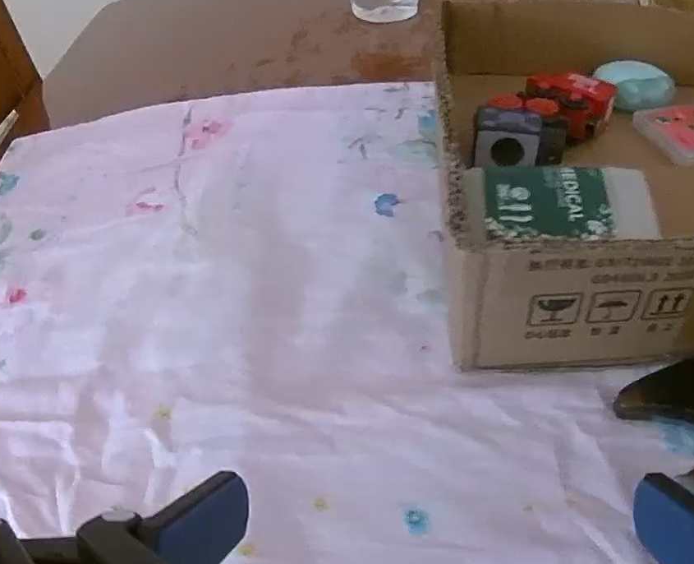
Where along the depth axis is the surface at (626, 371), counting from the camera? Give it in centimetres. approx. 24.5 centimetres
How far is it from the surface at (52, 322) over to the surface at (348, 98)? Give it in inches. approx. 9.3 inches
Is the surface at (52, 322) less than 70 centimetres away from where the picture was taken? yes
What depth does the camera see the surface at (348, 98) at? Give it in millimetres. approx. 404 millimetres
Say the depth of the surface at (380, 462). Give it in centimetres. approx. 23.1 centimetres
